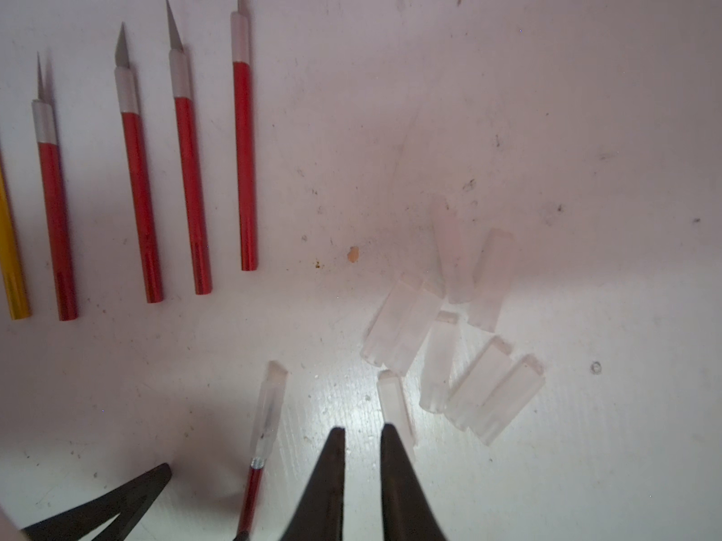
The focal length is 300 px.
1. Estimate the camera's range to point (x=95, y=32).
about 16.5cm
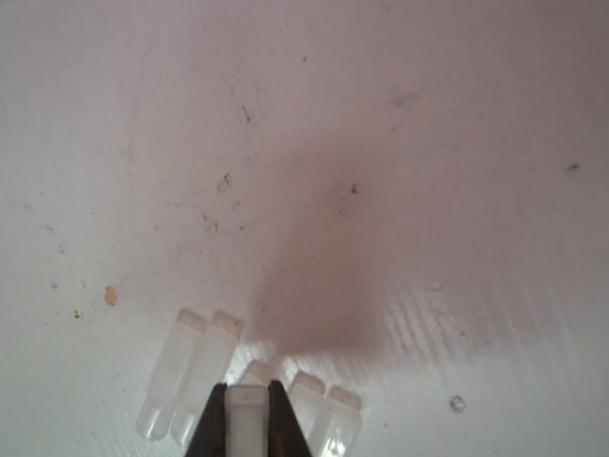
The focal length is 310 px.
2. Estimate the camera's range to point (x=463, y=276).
about 10.5cm
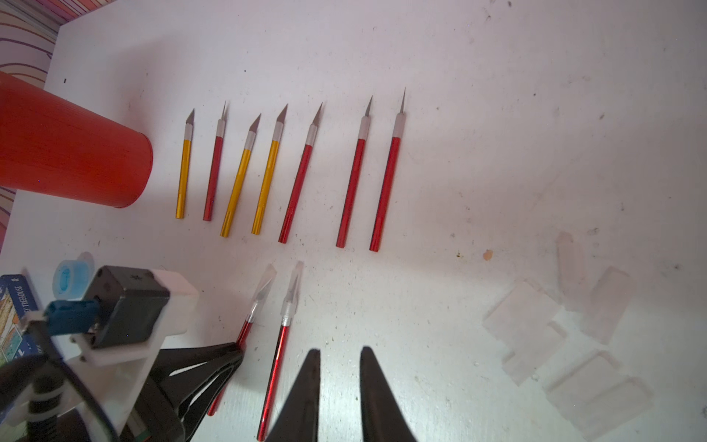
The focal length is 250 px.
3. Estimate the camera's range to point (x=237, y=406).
about 23.8cm
